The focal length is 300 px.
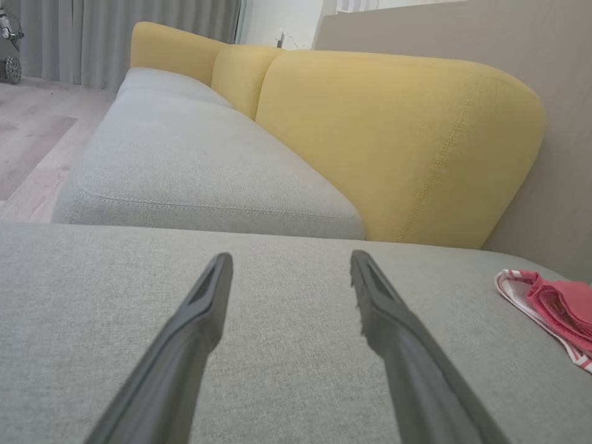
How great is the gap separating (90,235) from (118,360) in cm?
16.4

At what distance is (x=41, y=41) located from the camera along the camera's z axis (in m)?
2.586

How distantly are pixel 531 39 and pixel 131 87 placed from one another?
4.905 ft

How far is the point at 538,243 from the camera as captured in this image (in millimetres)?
681

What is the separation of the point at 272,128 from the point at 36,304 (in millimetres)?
1167

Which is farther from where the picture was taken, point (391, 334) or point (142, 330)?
point (142, 330)

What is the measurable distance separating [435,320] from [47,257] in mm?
335

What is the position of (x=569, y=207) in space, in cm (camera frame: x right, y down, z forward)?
(58.3, -3.1, 63.6)

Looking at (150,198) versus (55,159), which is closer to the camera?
(150,198)

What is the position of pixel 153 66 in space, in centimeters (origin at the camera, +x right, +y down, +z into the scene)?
(-111.7, -122.2, 236.9)

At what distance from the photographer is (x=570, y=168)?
0.641m

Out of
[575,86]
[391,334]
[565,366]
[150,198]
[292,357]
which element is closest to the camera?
[391,334]

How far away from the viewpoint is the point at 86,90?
2716 millimetres

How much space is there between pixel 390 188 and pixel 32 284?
610 millimetres

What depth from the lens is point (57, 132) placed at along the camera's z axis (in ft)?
5.040

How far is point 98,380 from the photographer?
14.9cm

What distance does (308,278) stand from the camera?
289mm

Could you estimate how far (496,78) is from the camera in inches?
22.13

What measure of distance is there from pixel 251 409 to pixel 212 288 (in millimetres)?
112

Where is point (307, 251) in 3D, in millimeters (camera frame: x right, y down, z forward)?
(13, 34, 346)

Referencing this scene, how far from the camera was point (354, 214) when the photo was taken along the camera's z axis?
656 mm

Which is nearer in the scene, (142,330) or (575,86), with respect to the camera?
(142,330)

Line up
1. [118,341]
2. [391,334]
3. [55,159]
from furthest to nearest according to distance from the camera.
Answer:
[55,159] → [118,341] → [391,334]
